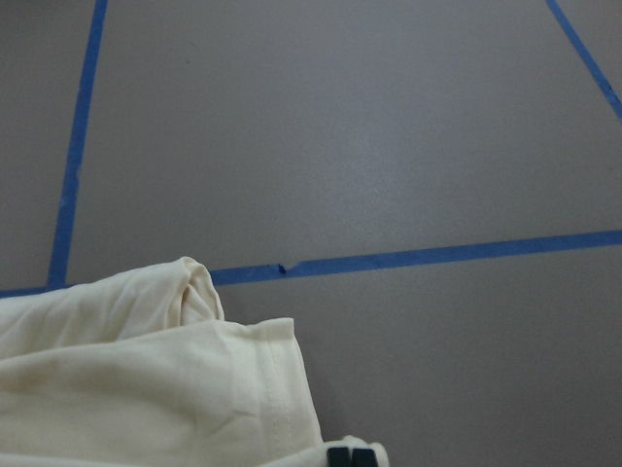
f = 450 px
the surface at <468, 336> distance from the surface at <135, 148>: 0.242 metres.
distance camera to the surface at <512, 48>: 0.374 metres.
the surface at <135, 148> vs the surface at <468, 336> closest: The surface at <468, 336>.
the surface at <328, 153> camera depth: 0.309 metres.
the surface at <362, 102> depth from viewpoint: 0.335 metres.
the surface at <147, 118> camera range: 0.319 metres.
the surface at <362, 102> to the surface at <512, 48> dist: 0.147 metres.
